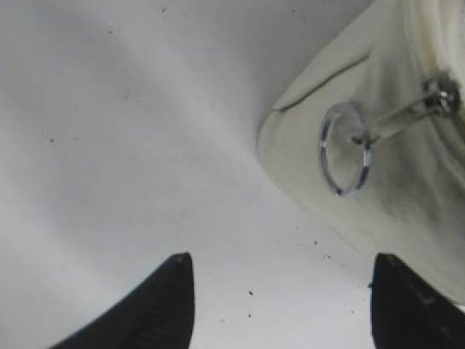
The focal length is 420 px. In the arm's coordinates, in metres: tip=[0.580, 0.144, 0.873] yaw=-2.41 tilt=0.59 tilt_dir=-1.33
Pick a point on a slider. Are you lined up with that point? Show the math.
Slider: at (441, 96)
Spot straight below the gripper: (221, 266)
Offset right in the picture: about 0.030 m
Offset up in the picture: about 0.051 m
Picture right, in the arm's axes = (cos(yaw), sin(yaw)) = (cos(-2.41), sin(-2.41)) = (-0.744, -0.668)
Picture up, in the arm's axes = (-sin(yaw), cos(yaw)) = (0.668, -0.744)
Move = offset right * picture right + offset up * picture up = 0.030 * (-0.744, -0.668) + 0.051 * (0.668, -0.744) = (0.012, -0.058) m
New position = tip + move = (0.580, 0.144) + (0.012, -0.058) = (0.592, 0.086) m
Distance to move = sqrt(0.012^2 + (-0.058)^2) = 0.059 m
Lined up (within 0.02 m)? 0.059 >= 0.02, so no
